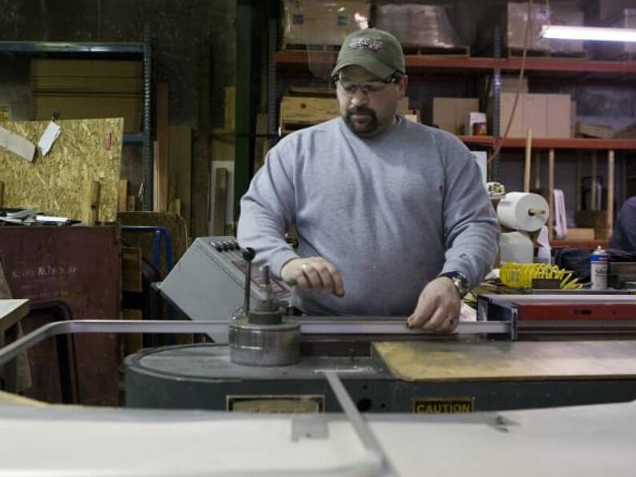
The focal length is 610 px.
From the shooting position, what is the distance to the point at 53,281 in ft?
11.1

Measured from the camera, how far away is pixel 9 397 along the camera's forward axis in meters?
0.84

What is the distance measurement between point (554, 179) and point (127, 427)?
5.76 metres

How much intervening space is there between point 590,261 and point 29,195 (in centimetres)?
349

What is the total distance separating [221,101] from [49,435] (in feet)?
17.0

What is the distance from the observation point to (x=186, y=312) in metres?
1.98

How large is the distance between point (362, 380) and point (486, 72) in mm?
4984

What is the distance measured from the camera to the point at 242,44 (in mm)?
4748

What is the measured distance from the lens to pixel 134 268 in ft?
13.1

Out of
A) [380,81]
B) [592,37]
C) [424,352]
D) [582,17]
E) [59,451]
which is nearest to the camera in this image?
[59,451]

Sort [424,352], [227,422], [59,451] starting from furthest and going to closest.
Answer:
[424,352]
[227,422]
[59,451]

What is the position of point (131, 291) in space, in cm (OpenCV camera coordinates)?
(-125, 36, 402)

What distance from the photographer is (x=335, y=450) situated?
70cm

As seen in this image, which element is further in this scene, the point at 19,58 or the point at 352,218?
the point at 19,58

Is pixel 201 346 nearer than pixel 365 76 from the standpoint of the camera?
Yes

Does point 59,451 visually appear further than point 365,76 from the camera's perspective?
No

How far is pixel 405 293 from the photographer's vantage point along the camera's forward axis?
173 centimetres

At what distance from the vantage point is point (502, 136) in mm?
5326

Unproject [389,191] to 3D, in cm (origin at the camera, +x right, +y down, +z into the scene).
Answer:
(20, -13, 174)

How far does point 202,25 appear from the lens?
555cm

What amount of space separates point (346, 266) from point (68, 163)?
10.0ft

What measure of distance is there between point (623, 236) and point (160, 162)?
3.86m

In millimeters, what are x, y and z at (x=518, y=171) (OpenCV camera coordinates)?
(1874, -635, 6011)
